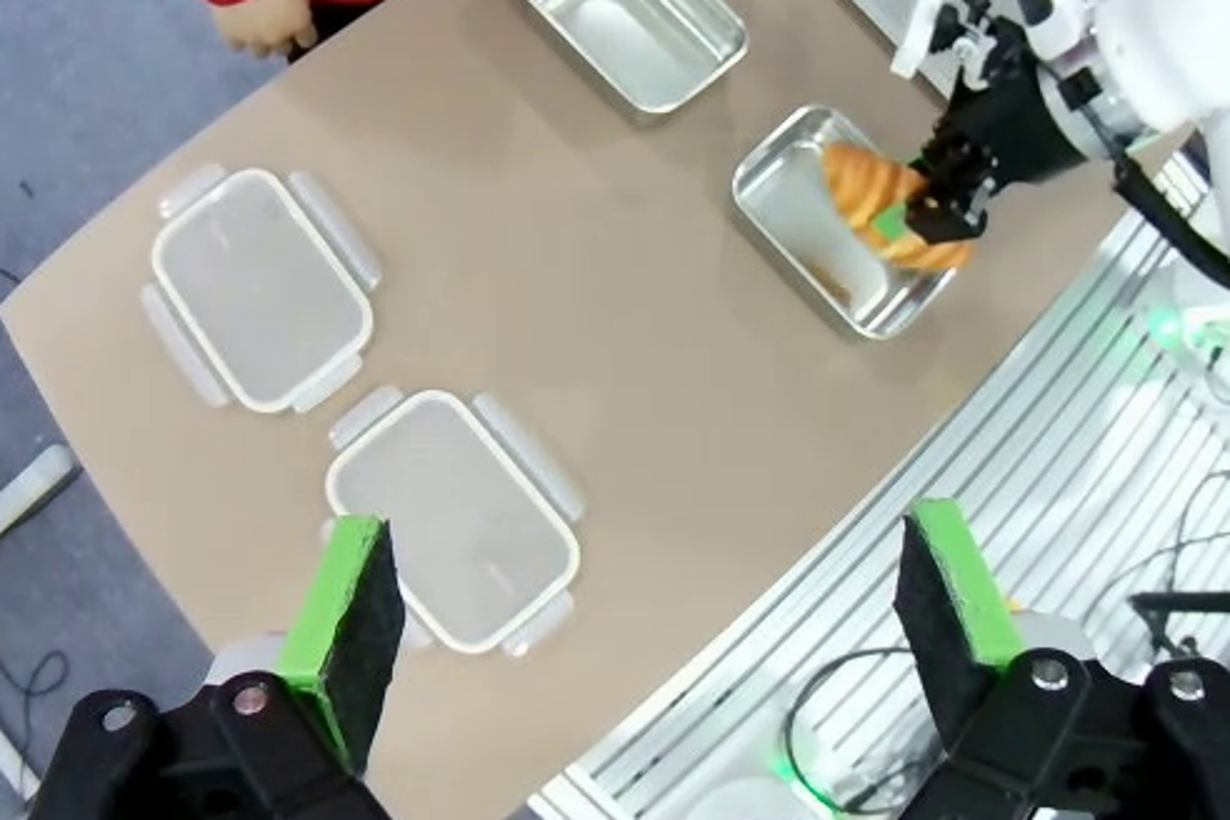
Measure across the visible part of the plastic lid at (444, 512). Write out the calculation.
Real size ≈ 18.8 cm
Edge pixels: (373, 426), (528, 615)
Size in pixels = √((528 − 373)² + (615 − 426)²) = 244 px
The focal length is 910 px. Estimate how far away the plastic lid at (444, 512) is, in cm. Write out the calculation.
Distance = focal length × real size ÷ size in pixels = 910 × 18.8 ÷ 244 = 70.1 cm
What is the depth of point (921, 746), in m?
0.798
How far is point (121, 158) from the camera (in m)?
1.566
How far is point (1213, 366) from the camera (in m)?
0.901
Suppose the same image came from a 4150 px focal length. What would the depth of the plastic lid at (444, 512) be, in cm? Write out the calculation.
Distance = focal length × real size ÷ size in pixels = 4150 × 18.8 ÷ 244 = 319.8 cm
